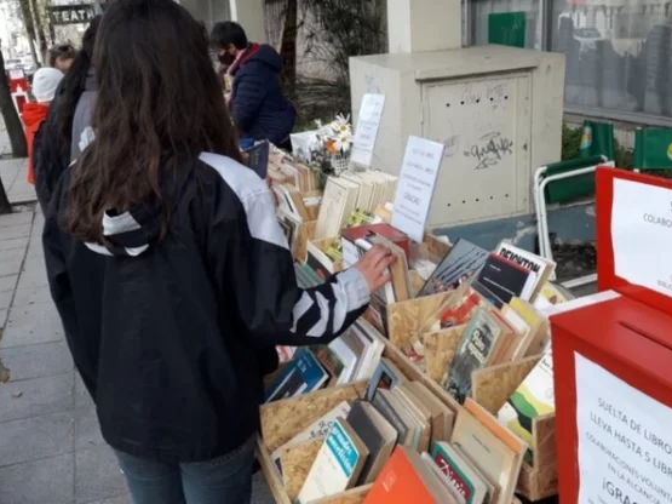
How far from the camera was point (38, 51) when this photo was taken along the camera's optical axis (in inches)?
1187

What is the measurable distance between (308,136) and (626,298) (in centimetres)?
284

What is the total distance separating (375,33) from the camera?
10293 millimetres

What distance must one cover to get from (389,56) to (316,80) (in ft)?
22.4

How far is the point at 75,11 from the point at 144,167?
17257 millimetres

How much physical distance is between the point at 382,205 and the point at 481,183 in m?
1.67

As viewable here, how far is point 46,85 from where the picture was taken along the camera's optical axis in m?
5.41

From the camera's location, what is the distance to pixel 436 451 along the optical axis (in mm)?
1484

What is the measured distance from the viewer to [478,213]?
14.2 feet

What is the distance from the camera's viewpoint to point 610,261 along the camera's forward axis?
4.05 ft

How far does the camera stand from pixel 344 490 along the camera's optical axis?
1517 millimetres

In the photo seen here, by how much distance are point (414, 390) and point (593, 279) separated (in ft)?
6.79

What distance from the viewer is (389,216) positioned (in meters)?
2.53

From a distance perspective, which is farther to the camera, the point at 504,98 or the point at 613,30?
the point at 613,30

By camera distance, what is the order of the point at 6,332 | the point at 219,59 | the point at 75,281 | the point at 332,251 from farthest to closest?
the point at 219,59, the point at 6,332, the point at 332,251, the point at 75,281

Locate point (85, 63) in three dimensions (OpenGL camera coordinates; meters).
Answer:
(-0.91, 0.68, -2.72)

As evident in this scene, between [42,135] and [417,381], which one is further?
[42,135]

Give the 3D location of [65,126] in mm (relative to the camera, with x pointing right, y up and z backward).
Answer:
(-1007, 467, -2798)

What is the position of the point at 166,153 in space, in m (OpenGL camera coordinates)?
(-0.34, 0.20, -1.49)

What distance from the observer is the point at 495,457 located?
1376 mm

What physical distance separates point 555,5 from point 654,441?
7271 millimetres

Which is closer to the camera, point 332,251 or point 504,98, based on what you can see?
point 332,251

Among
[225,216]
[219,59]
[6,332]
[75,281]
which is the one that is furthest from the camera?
[219,59]
